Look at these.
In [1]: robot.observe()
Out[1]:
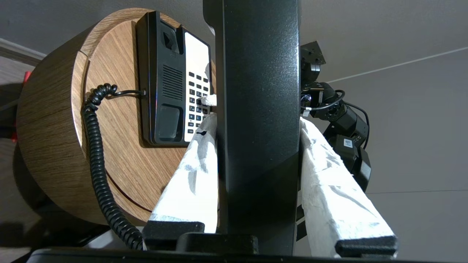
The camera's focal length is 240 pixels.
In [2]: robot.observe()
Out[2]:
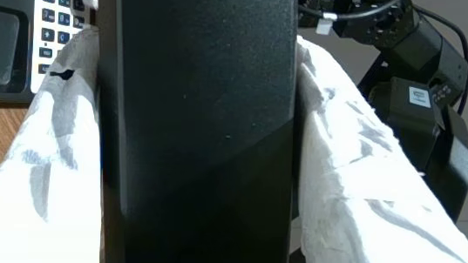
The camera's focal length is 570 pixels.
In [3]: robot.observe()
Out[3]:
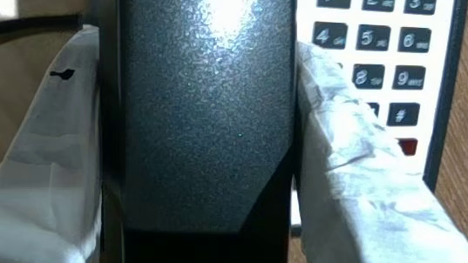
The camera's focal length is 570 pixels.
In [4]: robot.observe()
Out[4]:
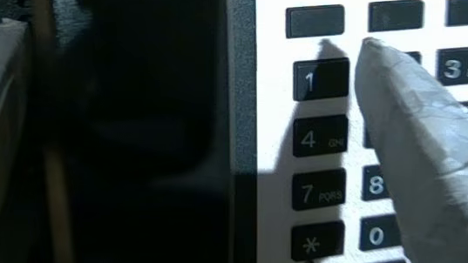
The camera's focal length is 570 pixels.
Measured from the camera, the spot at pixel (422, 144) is 8.3cm away.
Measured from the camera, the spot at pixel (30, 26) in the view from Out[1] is 59.1cm away.
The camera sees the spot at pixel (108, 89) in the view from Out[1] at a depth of 30.7cm.
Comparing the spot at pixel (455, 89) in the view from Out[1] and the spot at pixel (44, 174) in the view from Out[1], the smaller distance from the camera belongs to the spot at pixel (44, 174) in the view from Out[1].
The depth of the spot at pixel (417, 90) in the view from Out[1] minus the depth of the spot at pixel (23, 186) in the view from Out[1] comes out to 22.8cm.
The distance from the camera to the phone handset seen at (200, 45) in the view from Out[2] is 9.5cm.
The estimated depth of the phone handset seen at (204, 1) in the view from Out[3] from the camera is 8.8cm.
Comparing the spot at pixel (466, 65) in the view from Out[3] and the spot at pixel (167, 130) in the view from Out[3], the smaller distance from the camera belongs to the spot at pixel (167, 130) in the view from Out[3].
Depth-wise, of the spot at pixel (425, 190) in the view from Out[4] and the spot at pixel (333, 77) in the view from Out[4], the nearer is the spot at pixel (425, 190) in the view from Out[4].
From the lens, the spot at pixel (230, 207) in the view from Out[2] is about 10.1cm away.
